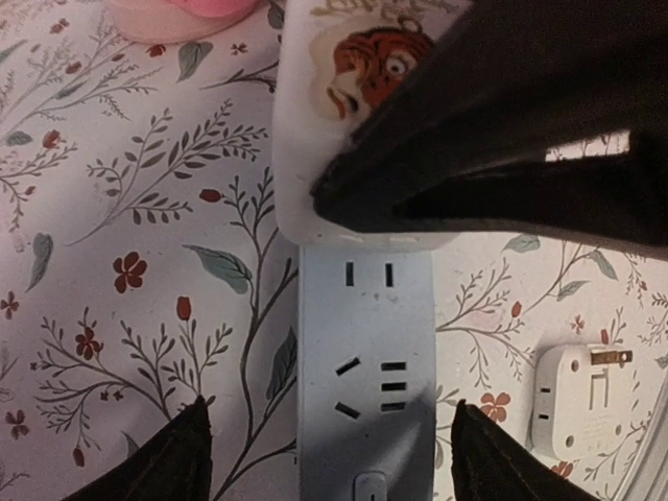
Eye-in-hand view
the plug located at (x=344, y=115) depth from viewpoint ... 57 mm
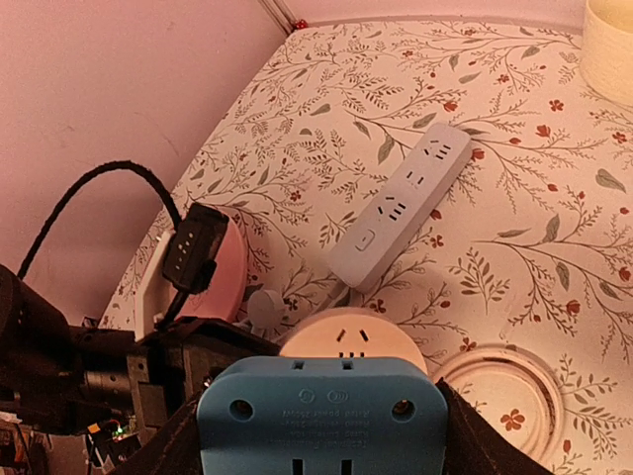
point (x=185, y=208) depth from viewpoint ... 494 mm
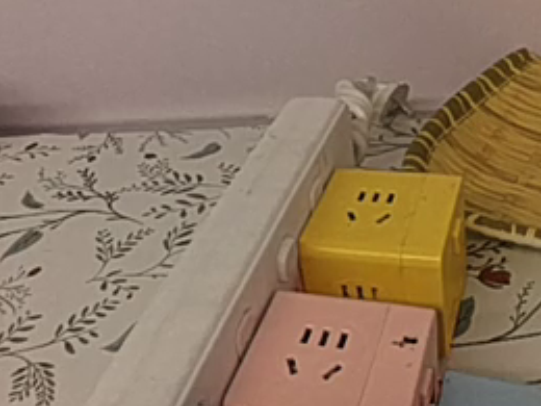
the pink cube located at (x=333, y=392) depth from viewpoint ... 217 mm
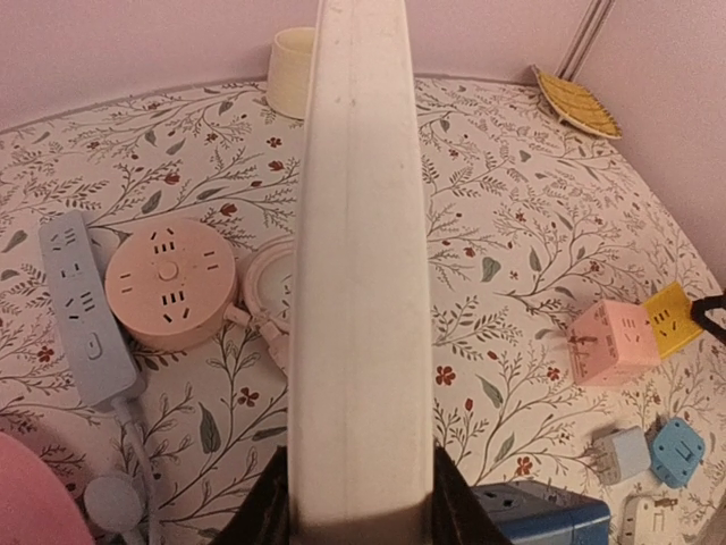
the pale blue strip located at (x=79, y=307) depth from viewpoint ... 225 mm
